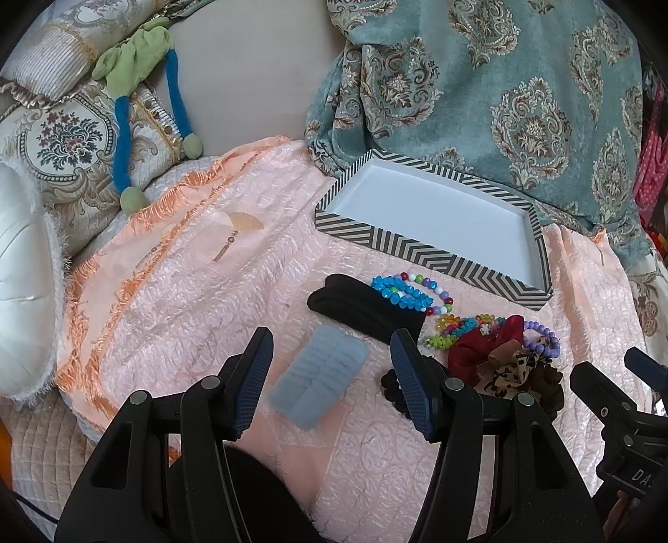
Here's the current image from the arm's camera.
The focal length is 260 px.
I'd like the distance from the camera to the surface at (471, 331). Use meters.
roughly 0.202 meters
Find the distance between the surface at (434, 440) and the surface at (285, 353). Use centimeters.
roughly 17.4 centimeters
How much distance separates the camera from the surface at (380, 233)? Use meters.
roughly 0.295 meters
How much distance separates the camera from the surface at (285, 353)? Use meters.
roughly 0.219 meters
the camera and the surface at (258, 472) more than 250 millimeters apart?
no
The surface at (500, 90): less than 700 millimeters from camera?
yes
